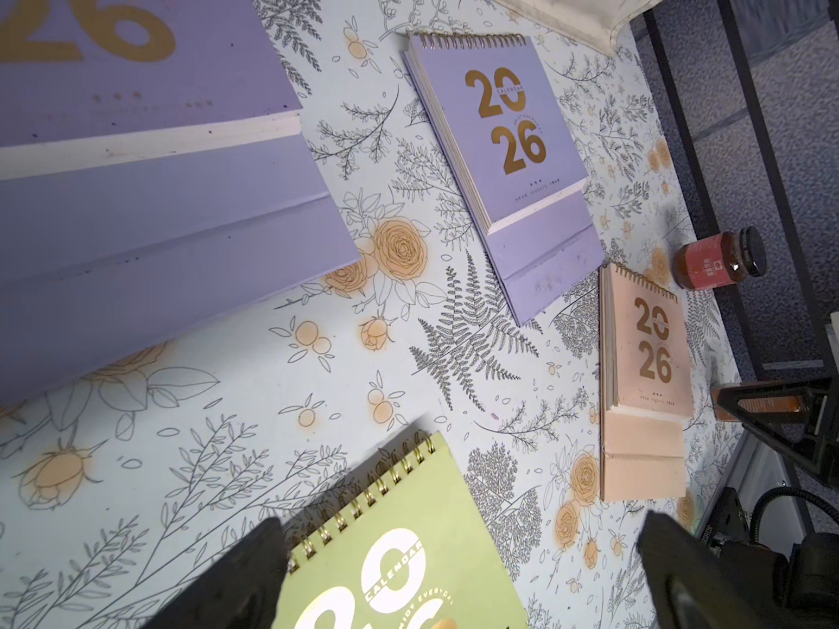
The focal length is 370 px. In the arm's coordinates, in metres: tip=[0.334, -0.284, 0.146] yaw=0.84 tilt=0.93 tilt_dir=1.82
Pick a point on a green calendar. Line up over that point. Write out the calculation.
Green calendar: pixel (399, 579)
Where the gripper would land: (320, 479)
Error right in the image ≈ 0.043 m
Error up in the image ≈ -0.049 m
Image right, in the arm's axes = (cos(yaw), sin(yaw)) = (cos(0.84), sin(0.84)) = (0.667, 0.745)
Image up, in the arm's axes = (-sin(yaw), cos(yaw)) = (-0.745, 0.667)
Move = error right × image right + error up × image up = 0.043 × (0.667, 0.745) + (-0.049) × (-0.745, 0.667) = (0.065, -0.001) m
Goal = tip + move = (0.334, -0.284) + (0.065, -0.001) = (0.399, -0.285) m
Distance to move = √(0.065² + (-0.001)²) = 0.065 m
Lined up to begin with (within 0.02 m)? 0.065 ≥ 0.02, so no
